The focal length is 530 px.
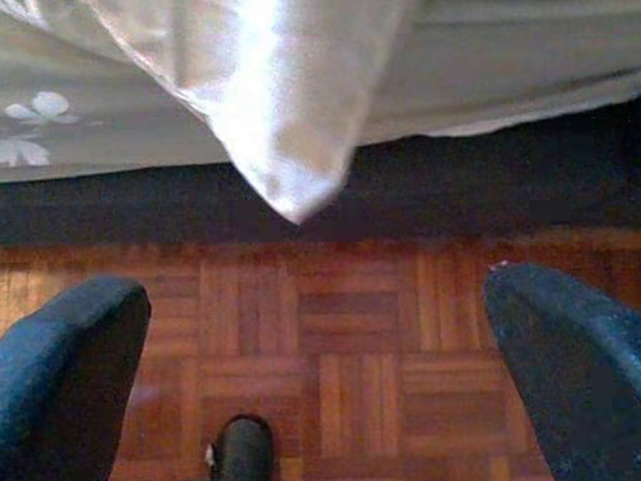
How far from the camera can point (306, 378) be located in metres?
0.666

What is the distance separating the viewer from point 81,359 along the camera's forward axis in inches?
2.77

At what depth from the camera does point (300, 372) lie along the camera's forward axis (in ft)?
2.188

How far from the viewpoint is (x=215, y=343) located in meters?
0.673

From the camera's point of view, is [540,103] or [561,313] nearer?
[561,313]

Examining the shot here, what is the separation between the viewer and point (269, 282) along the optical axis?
2.235 ft

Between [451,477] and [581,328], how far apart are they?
0.655m

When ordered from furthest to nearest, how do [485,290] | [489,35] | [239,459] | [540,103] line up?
[239,459] → [540,103] → [489,35] → [485,290]

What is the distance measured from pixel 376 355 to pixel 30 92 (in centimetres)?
49.1

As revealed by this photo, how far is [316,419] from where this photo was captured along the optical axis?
2.161 feet

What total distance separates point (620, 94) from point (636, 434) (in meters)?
0.373

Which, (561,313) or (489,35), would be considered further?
(489,35)

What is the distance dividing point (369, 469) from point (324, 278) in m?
0.247

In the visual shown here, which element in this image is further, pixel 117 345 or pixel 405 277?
pixel 405 277

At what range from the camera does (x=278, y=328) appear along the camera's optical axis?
0.674 m

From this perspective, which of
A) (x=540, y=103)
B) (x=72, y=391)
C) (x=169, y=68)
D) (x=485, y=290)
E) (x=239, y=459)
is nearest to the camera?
(x=72, y=391)

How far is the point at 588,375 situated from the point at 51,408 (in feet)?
0.229

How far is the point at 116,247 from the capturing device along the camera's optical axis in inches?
27.02

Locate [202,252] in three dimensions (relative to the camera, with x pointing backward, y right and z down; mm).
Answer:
(-685, -154, 16)

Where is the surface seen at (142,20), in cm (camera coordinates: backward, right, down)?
(-20.9, -7.0, -8.7)

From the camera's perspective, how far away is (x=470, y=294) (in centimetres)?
67.7

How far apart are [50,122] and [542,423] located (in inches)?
14.13

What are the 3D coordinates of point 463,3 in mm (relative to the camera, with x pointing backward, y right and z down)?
(-256, 69, -114)
